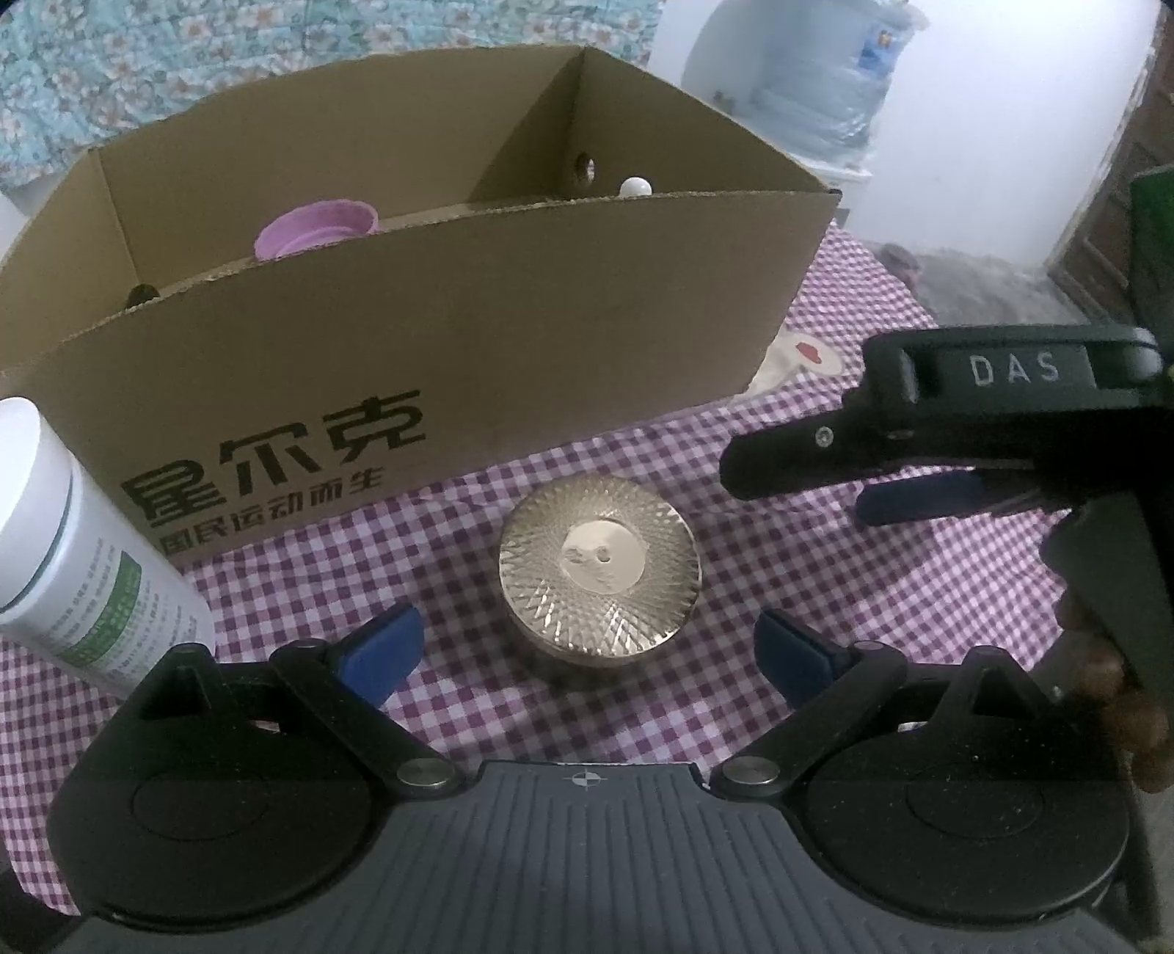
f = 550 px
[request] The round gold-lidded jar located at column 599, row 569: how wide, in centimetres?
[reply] Around 5.3 cm.
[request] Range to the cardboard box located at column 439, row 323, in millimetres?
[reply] Around 139 mm.
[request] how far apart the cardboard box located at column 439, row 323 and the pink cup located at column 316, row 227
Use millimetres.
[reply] Around 197 mm.
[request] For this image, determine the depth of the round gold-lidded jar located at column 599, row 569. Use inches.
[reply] Around 5.7 in.
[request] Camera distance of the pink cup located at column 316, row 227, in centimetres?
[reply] Around 26.1 cm.
